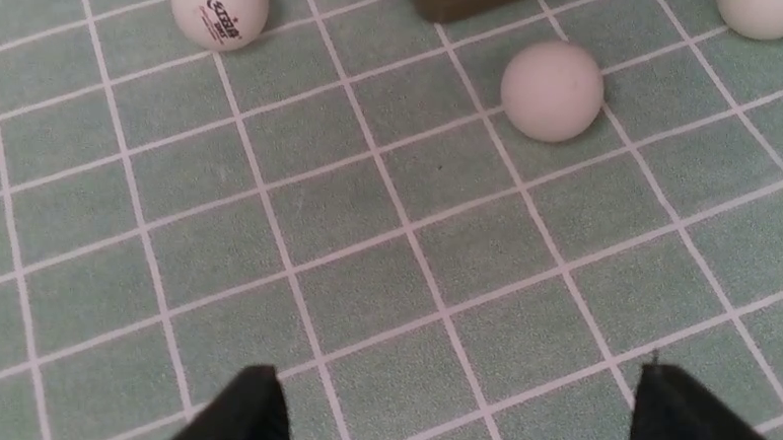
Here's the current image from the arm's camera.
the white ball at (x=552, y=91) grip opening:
4 centimetres
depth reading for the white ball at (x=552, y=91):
35 centimetres
